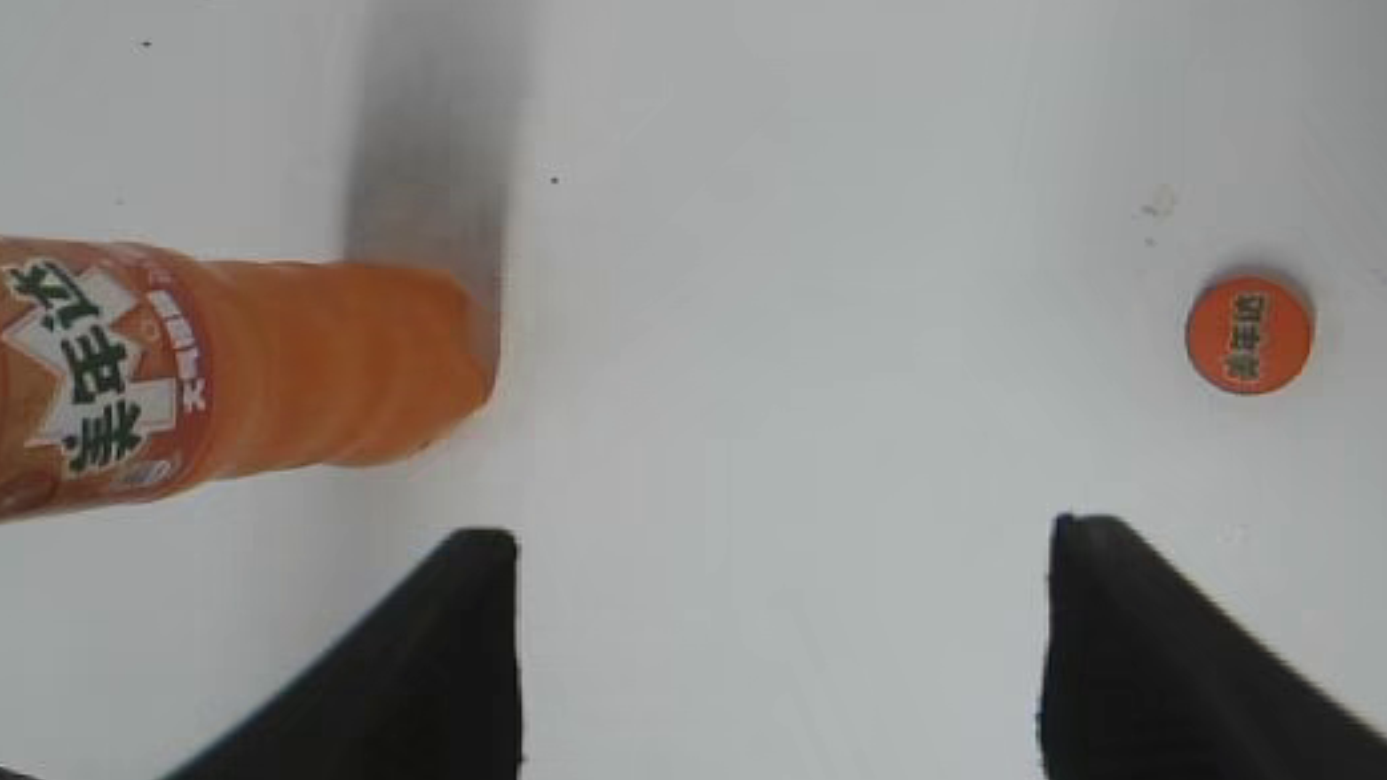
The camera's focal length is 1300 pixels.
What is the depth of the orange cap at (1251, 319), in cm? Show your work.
Actual size ≈ 2.9 cm
Endpoints: (1251, 278), (1251, 395)
Size in the image = 395 − 278 = 117 px
Depth = focal length × actual size ÷ size in the image = 1300 × 2.9 ÷ 117 = 32.2 cm
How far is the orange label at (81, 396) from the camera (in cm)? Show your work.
Actual size ≈ 5.4 cm
Endpoints: (73, 244), (88, 504)
Size in the image = √((88 − 73)² + (504 − 244)²) = 260 px
Depth = focal length × actual size ÷ size in the image = 1300 × 5.4 ÷ 260 = 27.0 cm
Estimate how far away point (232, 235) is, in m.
0.464
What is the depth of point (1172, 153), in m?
0.335
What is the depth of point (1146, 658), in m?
0.093
